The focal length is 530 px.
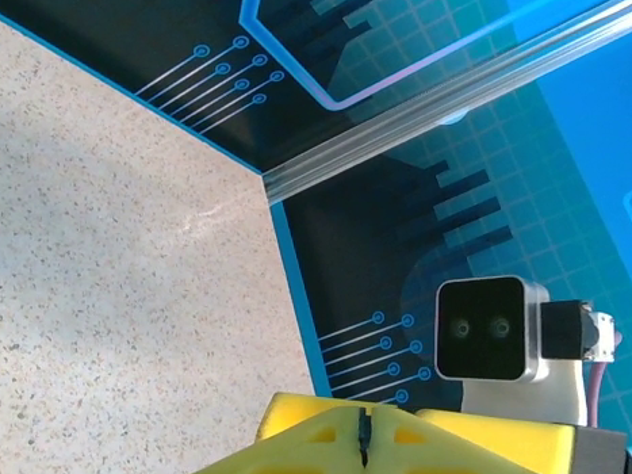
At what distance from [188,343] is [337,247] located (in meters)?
0.338

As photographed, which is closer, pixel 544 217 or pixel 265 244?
pixel 544 217

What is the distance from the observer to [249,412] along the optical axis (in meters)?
0.545

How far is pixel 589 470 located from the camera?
11.9 centimetres

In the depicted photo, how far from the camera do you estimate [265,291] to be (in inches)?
26.47

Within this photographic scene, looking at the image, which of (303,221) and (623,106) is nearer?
(623,106)

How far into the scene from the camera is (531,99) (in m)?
0.701

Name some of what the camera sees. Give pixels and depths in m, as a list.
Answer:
- key (364,432): 0.078 m

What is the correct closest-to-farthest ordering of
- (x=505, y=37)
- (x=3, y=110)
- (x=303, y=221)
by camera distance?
(x=3, y=110)
(x=505, y=37)
(x=303, y=221)

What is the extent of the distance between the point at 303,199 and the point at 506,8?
0.397m

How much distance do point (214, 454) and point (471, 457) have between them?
451 mm

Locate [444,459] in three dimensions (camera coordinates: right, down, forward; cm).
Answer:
(1.7, 3.0, 6.9)

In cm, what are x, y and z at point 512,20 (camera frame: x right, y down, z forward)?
(25.1, -27.6, 65.5)

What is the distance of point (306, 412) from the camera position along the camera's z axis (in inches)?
6.29

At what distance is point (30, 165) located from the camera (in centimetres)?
42.7

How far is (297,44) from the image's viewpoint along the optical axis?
61.0 cm

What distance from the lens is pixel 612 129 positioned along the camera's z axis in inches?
25.21

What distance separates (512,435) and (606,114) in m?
0.655
